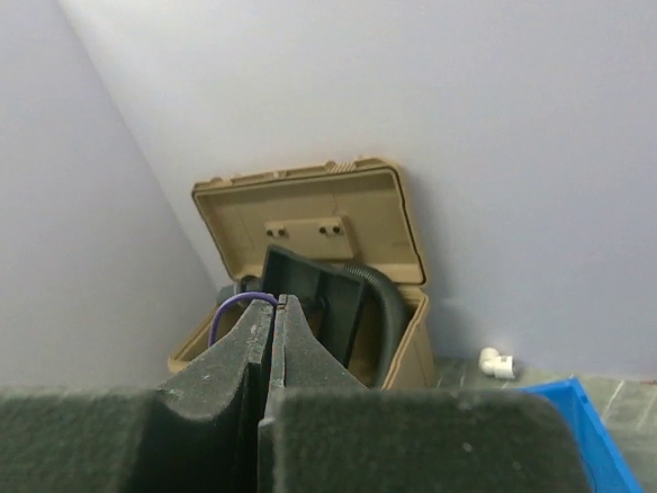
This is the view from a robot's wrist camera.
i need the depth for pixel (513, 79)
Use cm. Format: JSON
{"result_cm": 60.8}
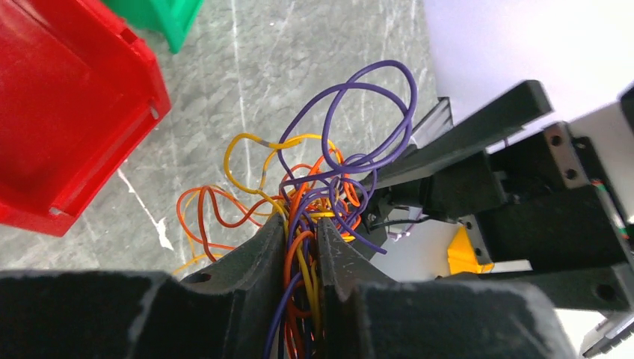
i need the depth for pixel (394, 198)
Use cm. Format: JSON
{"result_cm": 54.3}
